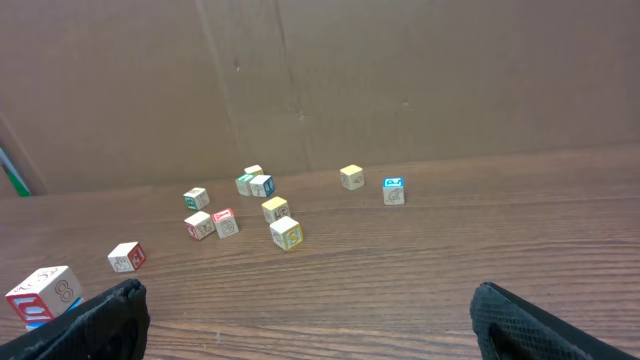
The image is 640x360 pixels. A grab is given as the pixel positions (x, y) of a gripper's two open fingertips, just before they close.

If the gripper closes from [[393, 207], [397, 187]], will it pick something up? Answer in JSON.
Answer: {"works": true}

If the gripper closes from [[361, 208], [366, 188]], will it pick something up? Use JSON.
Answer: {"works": false, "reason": "misses"}

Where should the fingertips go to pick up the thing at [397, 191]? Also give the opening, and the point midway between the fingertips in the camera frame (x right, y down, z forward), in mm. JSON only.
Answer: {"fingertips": [[377, 197], [411, 195]], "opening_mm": 51, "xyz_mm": [117, 28, 490]}

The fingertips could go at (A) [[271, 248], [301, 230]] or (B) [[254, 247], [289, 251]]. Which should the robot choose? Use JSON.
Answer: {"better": "A", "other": "slips"}

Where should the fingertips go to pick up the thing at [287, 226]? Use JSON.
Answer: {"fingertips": [[270, 238], [304, 242]]}

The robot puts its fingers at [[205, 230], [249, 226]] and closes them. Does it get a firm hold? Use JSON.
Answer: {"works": false, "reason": "blocked"}

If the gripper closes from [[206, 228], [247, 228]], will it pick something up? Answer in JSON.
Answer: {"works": false, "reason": "blocked"}

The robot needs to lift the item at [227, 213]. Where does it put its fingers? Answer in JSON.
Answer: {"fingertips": [[213, 243], [238, 215]]}

